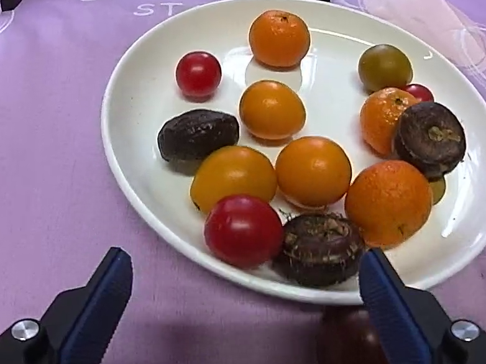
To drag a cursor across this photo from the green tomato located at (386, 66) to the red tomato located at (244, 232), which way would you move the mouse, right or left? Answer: left
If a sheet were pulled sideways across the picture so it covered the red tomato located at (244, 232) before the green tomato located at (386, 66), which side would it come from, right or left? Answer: left
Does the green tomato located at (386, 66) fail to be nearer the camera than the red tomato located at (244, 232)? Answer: yes
